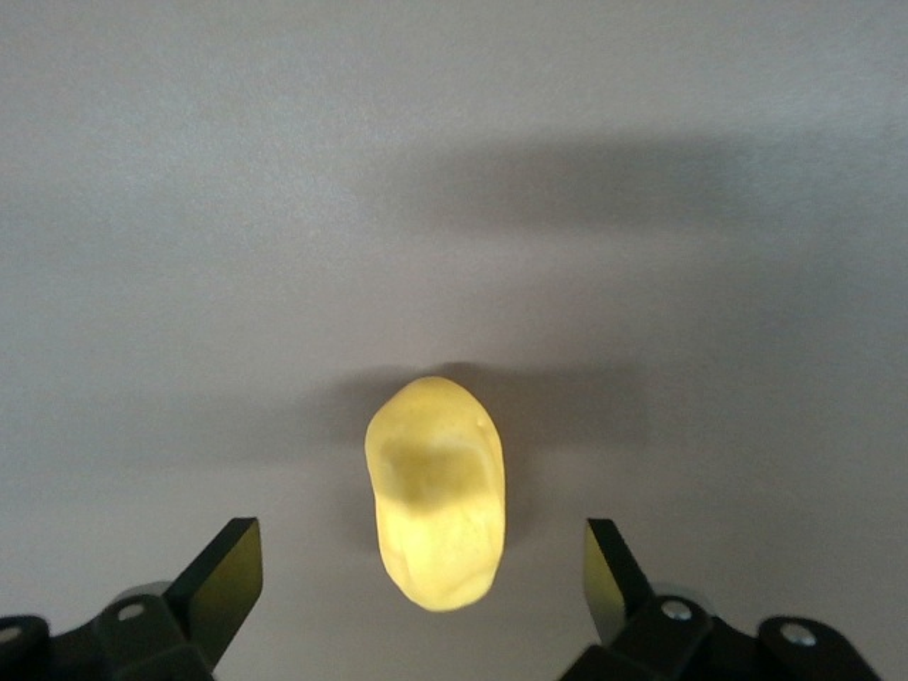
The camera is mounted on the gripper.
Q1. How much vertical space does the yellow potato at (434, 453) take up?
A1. 5.1 centimeters

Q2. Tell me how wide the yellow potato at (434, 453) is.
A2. 4.4 centimeters

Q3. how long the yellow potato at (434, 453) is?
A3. 8.0 centimeters

